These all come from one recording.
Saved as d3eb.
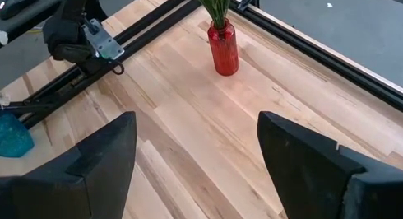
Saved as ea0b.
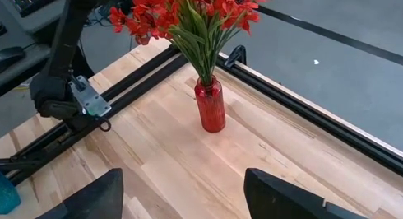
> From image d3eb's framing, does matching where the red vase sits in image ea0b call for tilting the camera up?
Yes.
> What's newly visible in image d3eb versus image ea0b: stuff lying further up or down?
Down.
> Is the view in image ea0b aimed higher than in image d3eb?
Yes.
